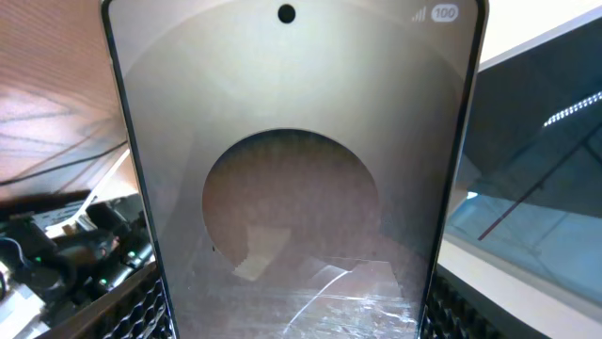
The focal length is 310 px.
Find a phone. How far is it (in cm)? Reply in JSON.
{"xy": [295, 98], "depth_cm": 7.1}
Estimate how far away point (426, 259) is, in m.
0.09
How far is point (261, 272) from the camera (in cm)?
9.0
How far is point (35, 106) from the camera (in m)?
0.35
